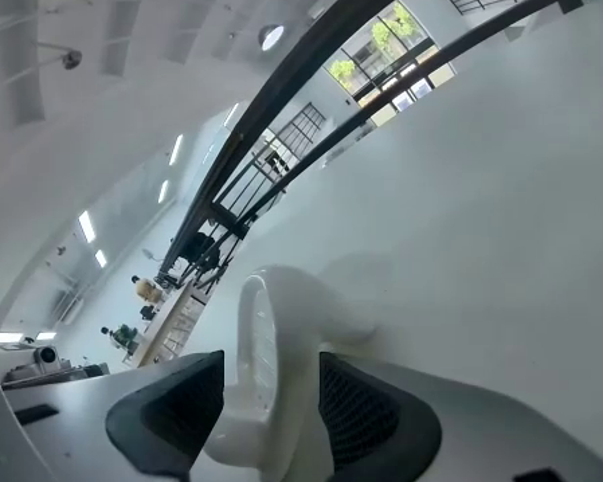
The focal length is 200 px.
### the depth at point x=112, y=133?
about 192.0 centimetres

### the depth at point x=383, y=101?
about 46.9 centimetres

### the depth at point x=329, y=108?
about 661.0 centimetres

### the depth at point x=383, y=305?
about 15.7 centimetres

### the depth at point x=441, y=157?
about 22.0 centimetres

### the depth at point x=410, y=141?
about 29.2 centimetres

